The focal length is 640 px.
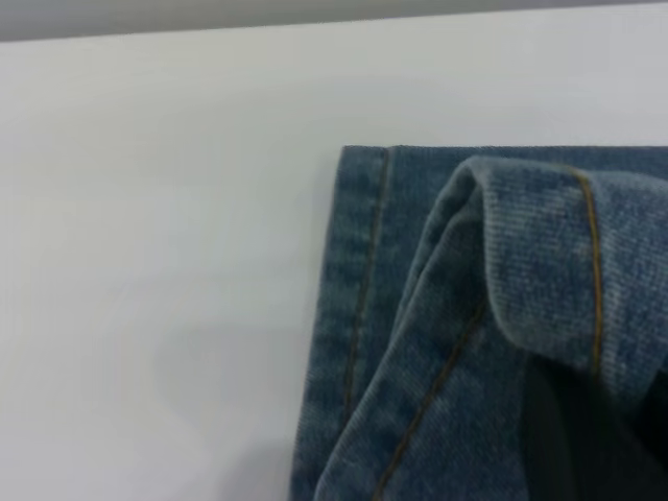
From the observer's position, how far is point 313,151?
10.33 inches

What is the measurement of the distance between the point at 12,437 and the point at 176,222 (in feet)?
0.31

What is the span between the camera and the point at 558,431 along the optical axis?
9.8 centimetres

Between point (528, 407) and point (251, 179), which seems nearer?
point (528, 407)

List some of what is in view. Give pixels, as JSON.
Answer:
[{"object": "leg hem", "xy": [543, 261]}]

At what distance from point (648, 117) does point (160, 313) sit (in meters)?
0.20

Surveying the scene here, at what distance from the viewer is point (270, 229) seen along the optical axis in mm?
246

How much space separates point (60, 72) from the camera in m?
0.30

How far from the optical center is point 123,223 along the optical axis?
256 mm

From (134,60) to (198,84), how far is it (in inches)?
1.50

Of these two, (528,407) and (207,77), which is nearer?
(528,407)

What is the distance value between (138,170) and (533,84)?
0.551ft

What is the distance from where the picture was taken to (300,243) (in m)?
0.24

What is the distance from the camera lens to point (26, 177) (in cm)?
27.5

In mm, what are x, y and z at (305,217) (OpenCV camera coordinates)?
(-14, -15, 247)

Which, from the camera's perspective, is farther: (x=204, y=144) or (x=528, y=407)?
(x=204, y=144)

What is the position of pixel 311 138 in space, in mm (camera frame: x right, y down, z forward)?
(-12, -50, 266)

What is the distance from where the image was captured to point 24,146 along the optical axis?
0.931 ft
